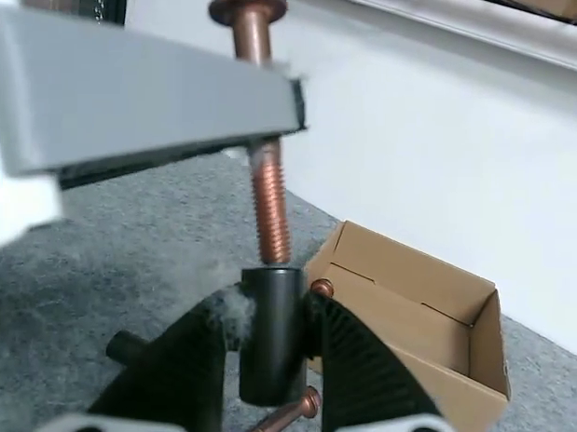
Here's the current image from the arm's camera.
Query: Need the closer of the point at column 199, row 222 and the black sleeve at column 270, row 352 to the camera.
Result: The black sleeve at column 270, row 352.
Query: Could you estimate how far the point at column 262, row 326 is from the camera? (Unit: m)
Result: 0.112 m.
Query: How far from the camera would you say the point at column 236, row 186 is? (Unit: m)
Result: 0.526 m.
